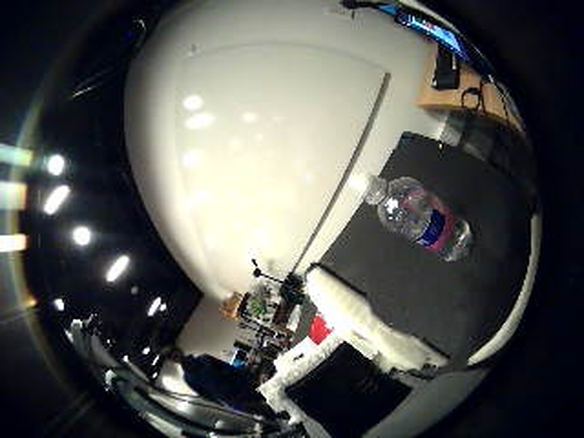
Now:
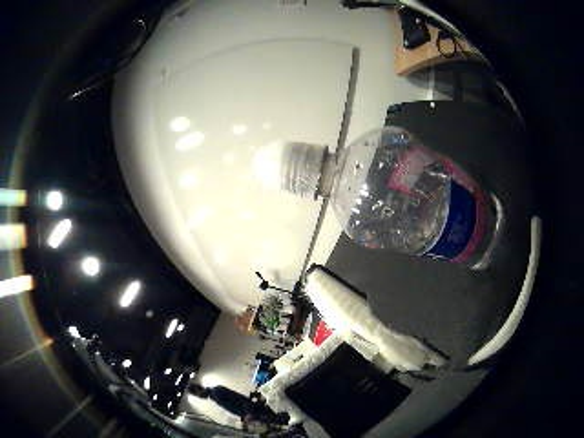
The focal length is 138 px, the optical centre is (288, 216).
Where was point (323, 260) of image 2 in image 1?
[319, 255]
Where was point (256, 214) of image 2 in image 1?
[263, 204]
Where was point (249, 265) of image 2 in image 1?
[248, 251]
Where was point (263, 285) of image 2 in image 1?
[256, 273]
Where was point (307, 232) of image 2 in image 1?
[307, 228]
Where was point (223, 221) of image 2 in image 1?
[228, 206]
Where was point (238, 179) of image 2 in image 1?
[252, 169]
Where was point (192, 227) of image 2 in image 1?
[193, 207]
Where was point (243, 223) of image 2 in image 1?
[248, 211]
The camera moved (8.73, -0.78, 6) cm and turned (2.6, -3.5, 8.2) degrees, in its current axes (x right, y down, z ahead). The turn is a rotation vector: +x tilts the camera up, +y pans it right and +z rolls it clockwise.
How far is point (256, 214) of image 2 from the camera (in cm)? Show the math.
Same point in image 1: (263, 204)
Lens distortion: small
Corrected for the turn = (263, 204) rotated by (-2.6, 3.5, -8.2) degrees = (271, 213)
Parallax in x = 271 - 256 = 15 px
Pixels from centre = 271 - 288 = -17 px
Depth = (focal length * move right - pixels from centre * move ahead) / parallax = (138 * 8.73 - (-17) * 6) / 15 = (1204.74 - (-102)) / 15 = 1306.74 / 15 = 87.1 cm
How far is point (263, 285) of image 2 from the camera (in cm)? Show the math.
Same point in image 1: (256, 273)
Lens distortion: too large to triangulate
Depth by eye ≈ 126.4 cm
